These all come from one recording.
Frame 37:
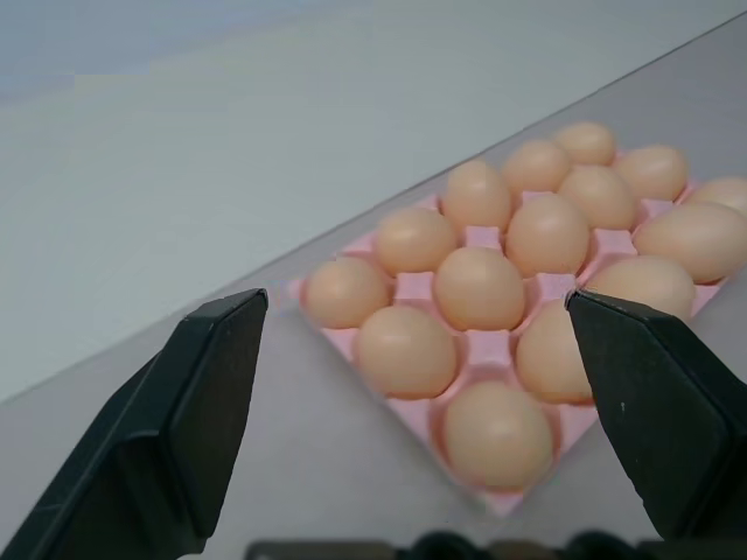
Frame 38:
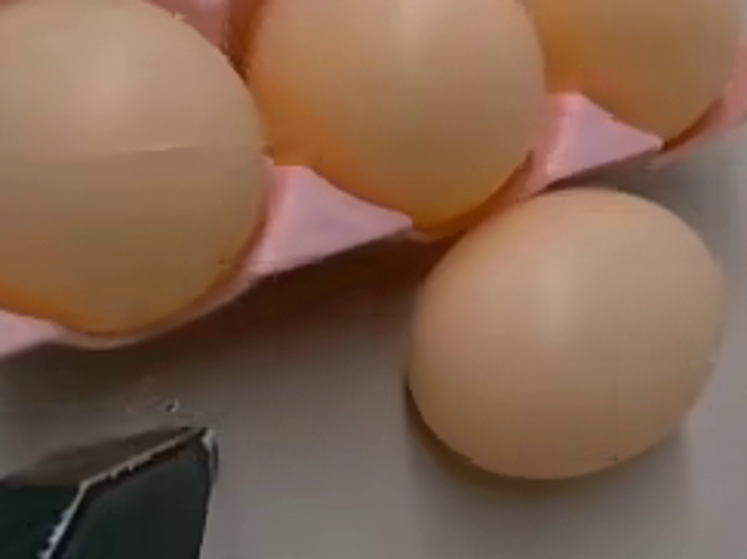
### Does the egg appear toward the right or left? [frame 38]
right

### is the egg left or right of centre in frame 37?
right

